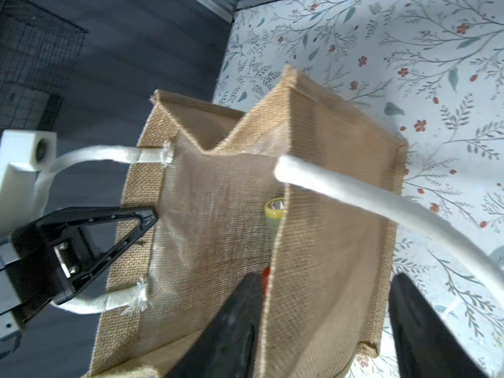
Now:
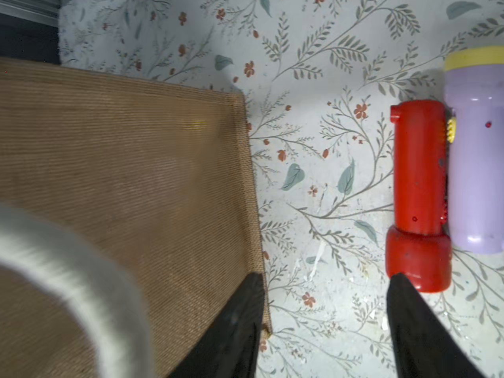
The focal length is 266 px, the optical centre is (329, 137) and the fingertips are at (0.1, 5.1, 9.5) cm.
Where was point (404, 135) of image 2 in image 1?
out of view
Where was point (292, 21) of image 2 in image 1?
[478, 104]
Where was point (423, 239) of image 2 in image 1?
out of view
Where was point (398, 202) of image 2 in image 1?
out of view
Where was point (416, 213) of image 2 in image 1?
out of view
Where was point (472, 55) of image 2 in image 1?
out of view
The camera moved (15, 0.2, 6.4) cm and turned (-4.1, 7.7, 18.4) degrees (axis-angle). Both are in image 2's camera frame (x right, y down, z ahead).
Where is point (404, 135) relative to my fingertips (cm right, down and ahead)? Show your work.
Match in image 1: out of view, so can't triangulate
Depth ~ 18.8 cm
Right of the camera = (x - centre x) * depth / focal length = (404 - 329) * 18.8 / 266 = 5.3 cm
Down from the camera = (y - centre y) * depth / focal length = (135 - 137) * 18.8 / 266 = -0.1 cm
Offset = (right, down, depth) - fingertips = (5.3, -0.1, 18.8) - (0.1, 5.1, 9.5) = (5.2, -5.2, 9.3) cm
If I closed now, would that point be between the fingertips? no
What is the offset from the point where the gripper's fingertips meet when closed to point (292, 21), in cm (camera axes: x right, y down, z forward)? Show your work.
Match in image 1: (478, 104)
Lens distortion: small
Corrected for the turn = (478, 104) rotated by (4.1, -7.7, -18.4) degrees = (417, 49)
Disparity in x = 417 - 292 = 125 px
Pixels from centre = 417 - 329 = 88 px
Depth = (focal length * move right - pixels from centre * move ahead) / disparity = (266 * 15 - 88 * 6.4) / 125 = (3990 - 563.2) / 125 = 3426.8 / 125 = 27.4 cm
Right of the camera ~ -3.8 cm
Down from the camera ~ -11.1 cm
Offset = (right, down, depth) - fingertips = (-3.8, -11.1, 27.4) - (0.1, 5.1, 9.5) = (-3.9, -16.2, 17.9) cm
If I closed now, would that point be between the fingertips? no
